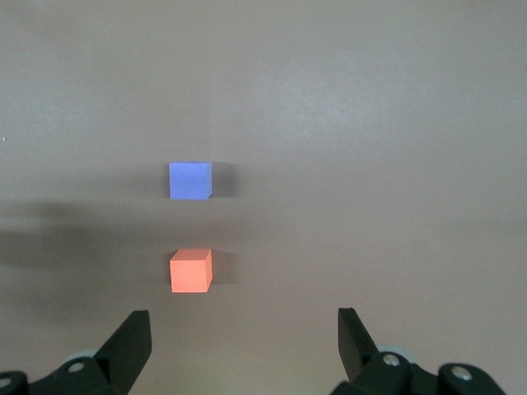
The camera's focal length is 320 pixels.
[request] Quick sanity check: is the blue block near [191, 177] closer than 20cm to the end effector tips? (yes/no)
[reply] No.
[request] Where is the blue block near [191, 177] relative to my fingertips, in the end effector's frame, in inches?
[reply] Left: 4.2in / up: 2.1in / forward: 14.4in.
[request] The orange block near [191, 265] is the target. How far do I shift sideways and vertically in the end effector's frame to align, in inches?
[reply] Left: 4.5in / down: 3.9in.
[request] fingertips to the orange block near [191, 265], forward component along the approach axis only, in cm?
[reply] 38.0cm.
